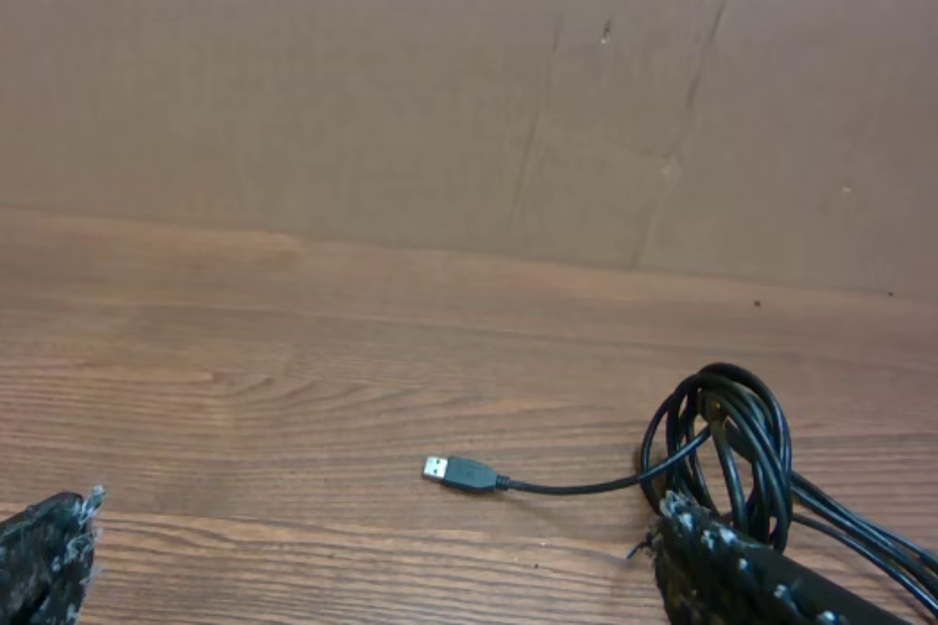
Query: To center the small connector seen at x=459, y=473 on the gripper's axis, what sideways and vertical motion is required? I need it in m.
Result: right by 0.044 metres, down by 0.149 metres
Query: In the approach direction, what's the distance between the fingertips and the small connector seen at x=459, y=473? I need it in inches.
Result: around 7.4 inches
